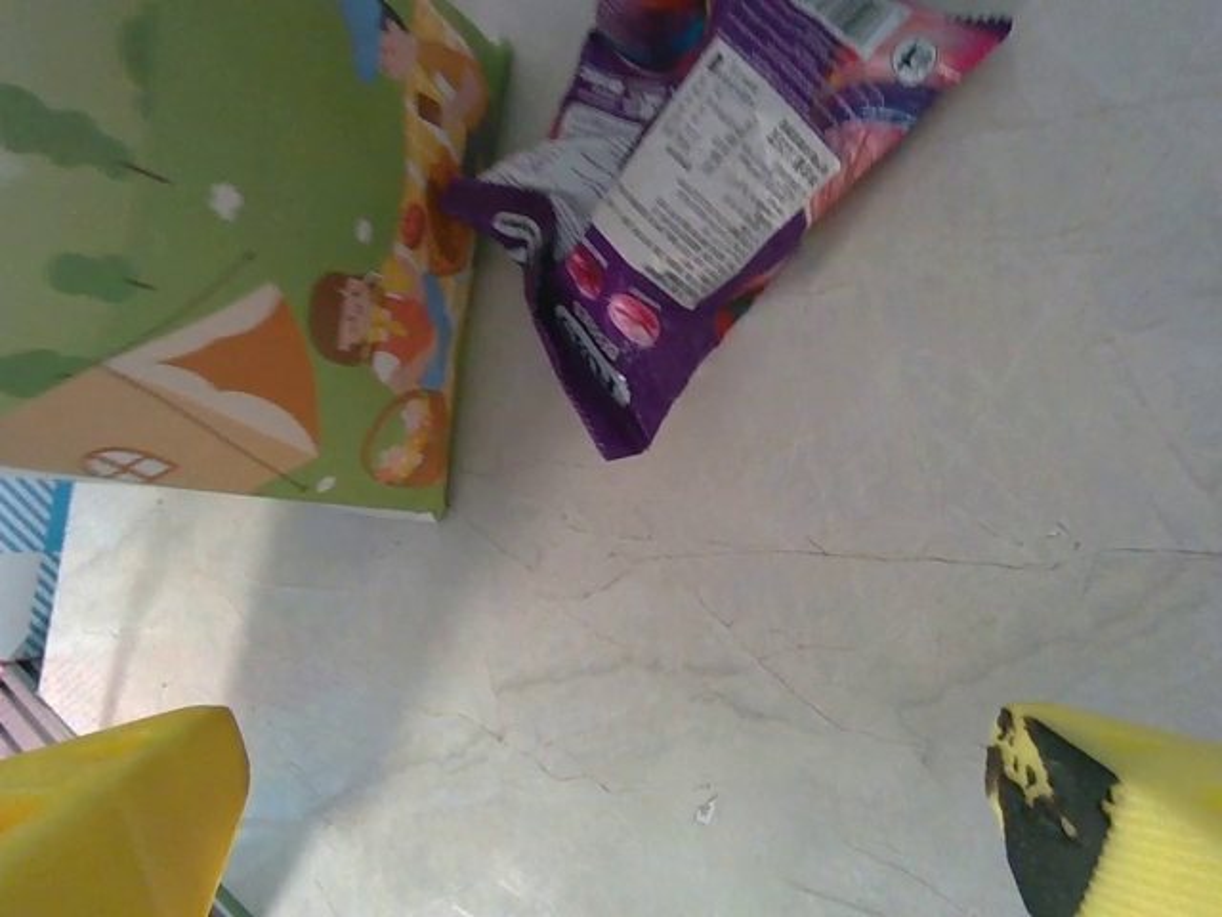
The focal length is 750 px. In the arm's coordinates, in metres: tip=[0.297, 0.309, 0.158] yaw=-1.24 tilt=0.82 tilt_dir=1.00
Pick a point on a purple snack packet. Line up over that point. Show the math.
Purple snack packet: at (676, 182)
Going straight down, the gripper lands at: (894, 645)
Error right in the picture ≈ -0.036 m
Error up in the picture ≈ 0.129 m
Picture right, in the arm's axes = (cos(yaw), sin(yaw)) = (cos(-1.24), sin(-1.24)) = (0.325, -0.946)
Picture up, in the arm's axes = (-sin(yaw), cos(yaw)) = (0.946, 0.325)
Move = error right × picture right + error up × picture up = -0.036 × (0.325, -0.946) + 0.129 × (0.946, 0.325) = (0.110, 0.076) m
New position = tip + move = (0.297, 0.309) + (0.110, 0.076) = (0.407, 0.385) m
Distance to move = √(0.110² + 0.076²) = 0.134 m
Lined up before moving (within 0.02 m)? 0.134 ≥ 0.02, so no
